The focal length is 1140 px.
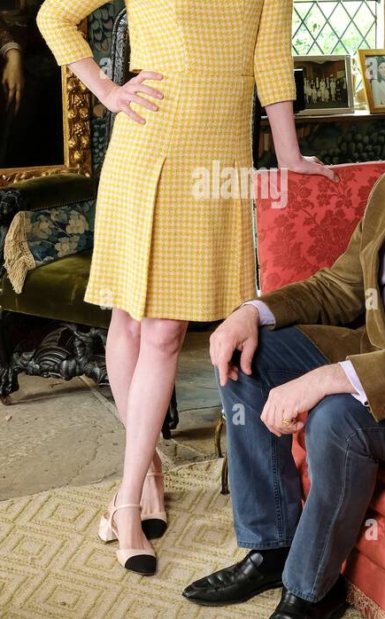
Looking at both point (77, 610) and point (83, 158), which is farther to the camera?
point (83, 158)

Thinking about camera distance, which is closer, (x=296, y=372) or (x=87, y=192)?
(x=296, y=372)

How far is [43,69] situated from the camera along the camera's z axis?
444 centimetres

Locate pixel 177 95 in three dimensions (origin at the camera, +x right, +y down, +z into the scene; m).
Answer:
(-0.03, -0.48, 2.54)

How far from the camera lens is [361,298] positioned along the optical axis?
254 centimetres

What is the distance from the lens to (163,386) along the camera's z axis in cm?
272

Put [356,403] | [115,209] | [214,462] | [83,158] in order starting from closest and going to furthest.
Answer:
[356,403]
[115,209]
[214,462]
[83,158]

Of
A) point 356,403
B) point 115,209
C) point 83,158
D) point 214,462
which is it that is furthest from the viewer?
point 83,158

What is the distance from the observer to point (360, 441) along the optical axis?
2.20 m

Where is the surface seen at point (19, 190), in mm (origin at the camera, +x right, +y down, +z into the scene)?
(-558, -386, 3711)

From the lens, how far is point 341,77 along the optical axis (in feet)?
16.4

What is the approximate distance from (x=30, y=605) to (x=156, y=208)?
0.91m

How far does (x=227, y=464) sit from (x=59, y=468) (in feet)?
2.08

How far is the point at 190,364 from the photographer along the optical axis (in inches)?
167

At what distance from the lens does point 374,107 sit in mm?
5001

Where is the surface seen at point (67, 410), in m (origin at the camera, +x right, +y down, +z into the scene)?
(-0.40, 0.32, 3.78)

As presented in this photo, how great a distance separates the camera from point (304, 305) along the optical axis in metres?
2.51

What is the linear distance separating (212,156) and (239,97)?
0.48ft

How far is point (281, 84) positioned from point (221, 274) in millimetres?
467

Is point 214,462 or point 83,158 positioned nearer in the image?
point 214,462

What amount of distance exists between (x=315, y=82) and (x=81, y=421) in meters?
2.05

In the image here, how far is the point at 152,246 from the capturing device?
8.53 feet

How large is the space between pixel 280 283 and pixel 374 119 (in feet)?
8.16
